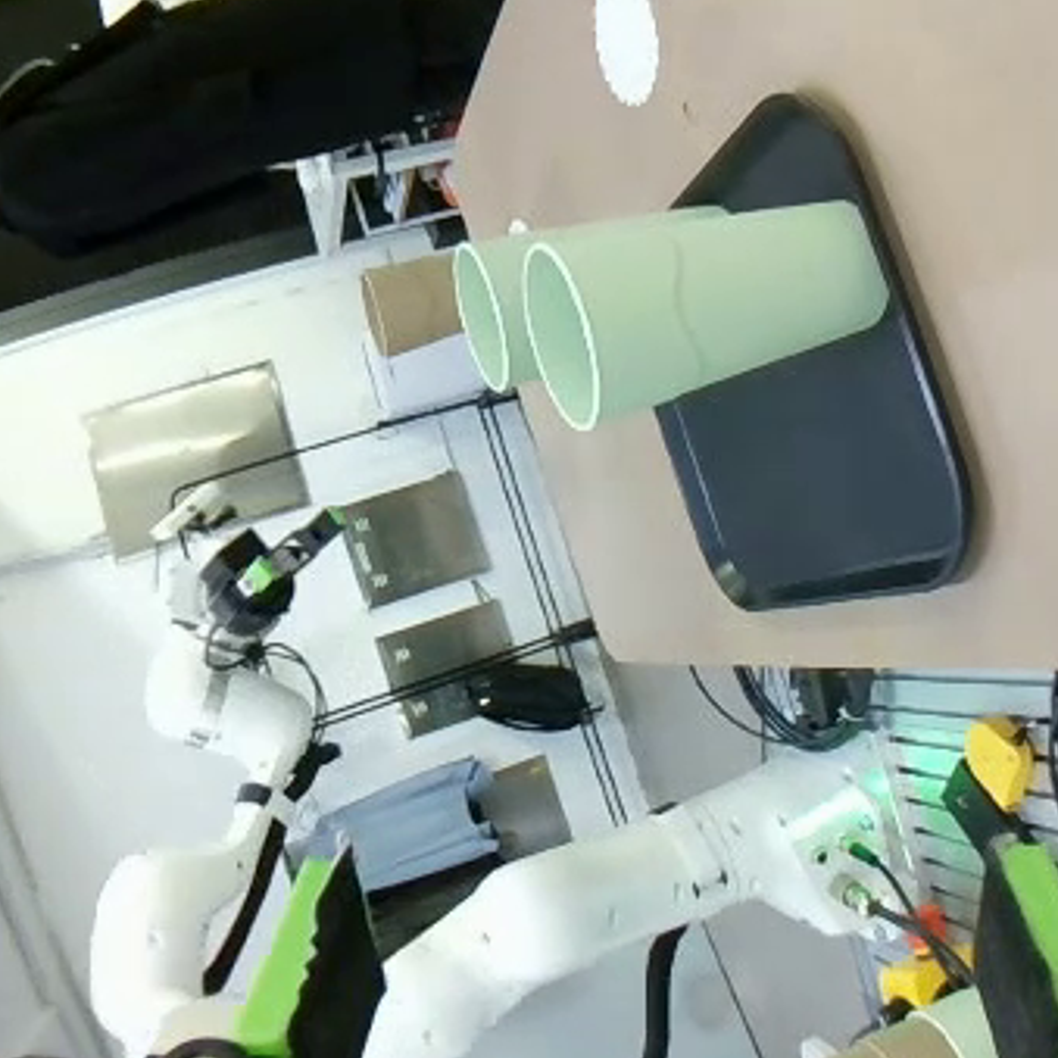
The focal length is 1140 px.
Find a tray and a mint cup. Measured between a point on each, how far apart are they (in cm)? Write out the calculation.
Tray: at (822, 475), depth ~ 64.9 cm
Mint cup: at (641, 313), depth ~ 46.9 cm
Gap in the image plane ~ 11.6 cm
Depth gap = 64.9 - 46.9 = 18.0 cm
Distance = sqrt(gap in the image plane**2 + depth gap**2) = sqrt(11.6**2 + 18.0**2) = 21.4 cm
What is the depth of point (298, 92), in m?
2.172
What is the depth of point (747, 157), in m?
0.596
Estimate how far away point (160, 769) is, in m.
3.790
